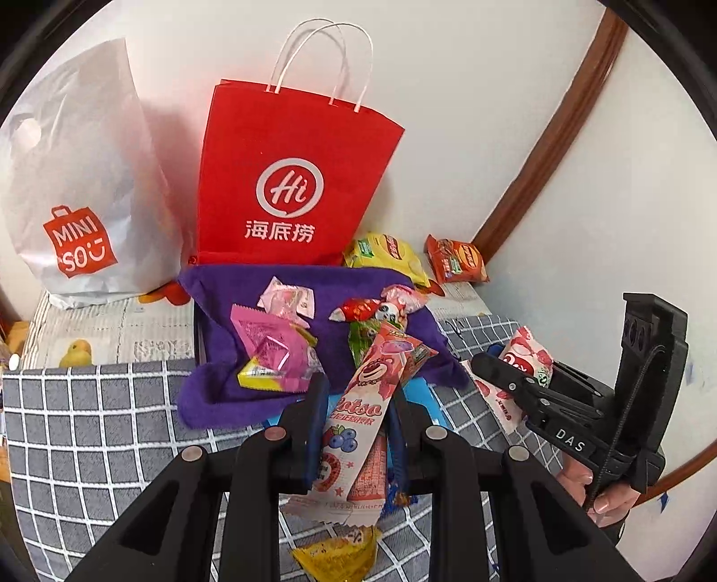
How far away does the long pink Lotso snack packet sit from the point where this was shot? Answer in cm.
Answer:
That's 10.0 centimeters.
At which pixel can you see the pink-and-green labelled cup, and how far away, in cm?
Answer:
I can't find the pink-and-green labelled cup in this picture.
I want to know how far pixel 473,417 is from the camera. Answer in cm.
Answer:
It's roughly 36.5 centimeters from the lens.
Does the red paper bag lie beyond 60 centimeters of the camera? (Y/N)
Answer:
N
